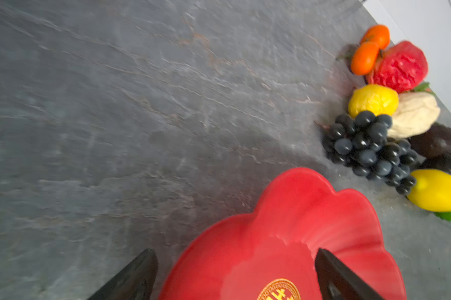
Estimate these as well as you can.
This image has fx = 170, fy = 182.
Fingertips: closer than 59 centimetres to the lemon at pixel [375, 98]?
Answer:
Yep.
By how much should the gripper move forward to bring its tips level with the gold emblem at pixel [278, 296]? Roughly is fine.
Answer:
3 centimetres.
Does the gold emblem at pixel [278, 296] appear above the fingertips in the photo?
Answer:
Nope.
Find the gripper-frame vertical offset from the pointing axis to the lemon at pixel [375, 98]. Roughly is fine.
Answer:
Up: 5 centimetres.
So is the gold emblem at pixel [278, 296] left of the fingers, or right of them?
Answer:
Right.
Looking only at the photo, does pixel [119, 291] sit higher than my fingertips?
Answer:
Nope.
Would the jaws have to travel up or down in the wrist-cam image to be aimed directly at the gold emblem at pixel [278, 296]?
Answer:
Down.
